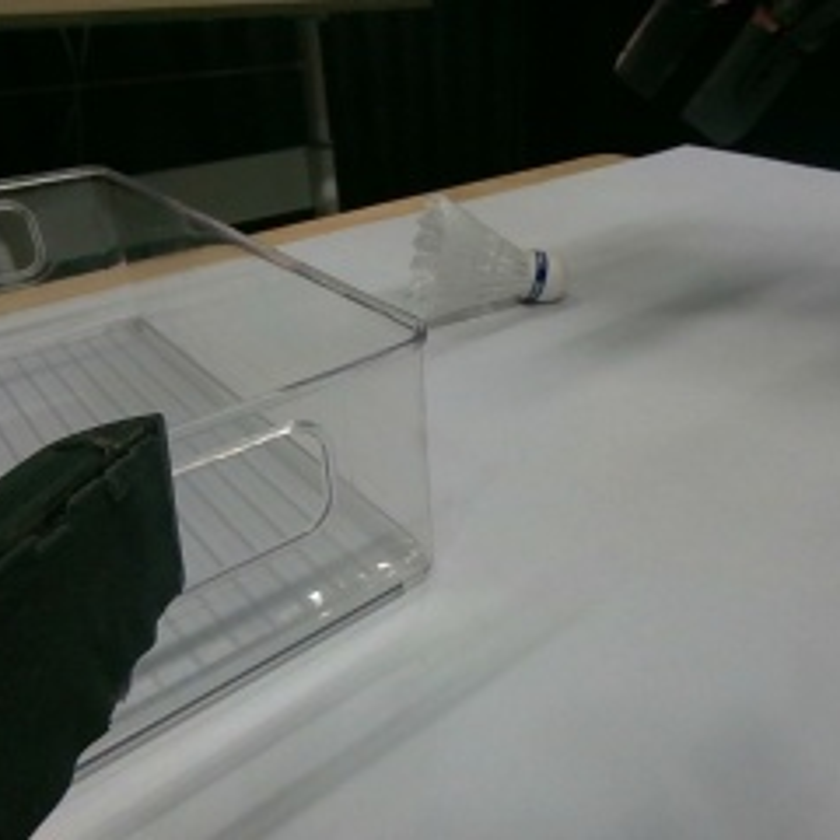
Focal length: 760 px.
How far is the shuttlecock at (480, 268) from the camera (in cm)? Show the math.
Physical size ≈ 5.0 cm
Endpoints: (468, 208), (488, 308)
Apparent size = √((488 − 468)² + (308 − 208)²) = 102 px
Distance = focal length × physical size ÷ apparent size = 760 × 5.0 ÷ 102 = 37.3 cm
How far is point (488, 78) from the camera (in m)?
2.389
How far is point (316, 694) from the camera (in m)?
0.191
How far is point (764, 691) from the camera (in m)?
0.191
